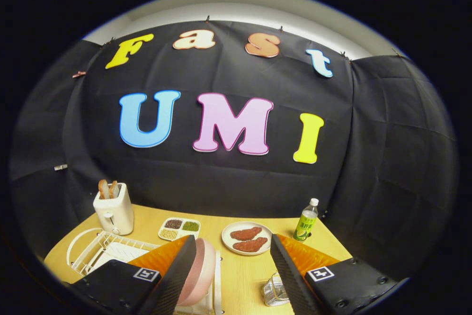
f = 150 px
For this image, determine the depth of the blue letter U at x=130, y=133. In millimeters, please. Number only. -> 561
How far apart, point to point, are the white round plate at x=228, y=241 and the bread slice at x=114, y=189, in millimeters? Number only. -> 478
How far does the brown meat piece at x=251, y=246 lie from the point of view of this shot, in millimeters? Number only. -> 473
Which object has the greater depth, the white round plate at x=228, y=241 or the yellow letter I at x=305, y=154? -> yellow letter I
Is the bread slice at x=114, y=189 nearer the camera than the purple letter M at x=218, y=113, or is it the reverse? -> bread slice
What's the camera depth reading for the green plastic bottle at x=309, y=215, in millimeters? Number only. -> 475
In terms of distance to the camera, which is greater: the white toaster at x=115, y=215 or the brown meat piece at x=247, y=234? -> brown meat piece
